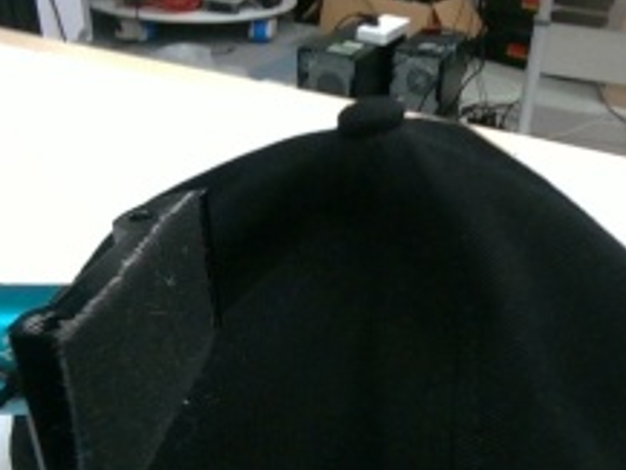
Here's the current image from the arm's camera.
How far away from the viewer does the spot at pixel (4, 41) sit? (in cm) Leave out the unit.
59.7
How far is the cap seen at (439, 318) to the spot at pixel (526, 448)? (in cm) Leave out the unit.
2.8
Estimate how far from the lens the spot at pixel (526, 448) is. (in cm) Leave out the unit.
10.9
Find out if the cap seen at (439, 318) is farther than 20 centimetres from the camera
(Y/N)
N
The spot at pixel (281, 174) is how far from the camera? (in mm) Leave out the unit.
154
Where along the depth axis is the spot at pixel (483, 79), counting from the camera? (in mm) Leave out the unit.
2632
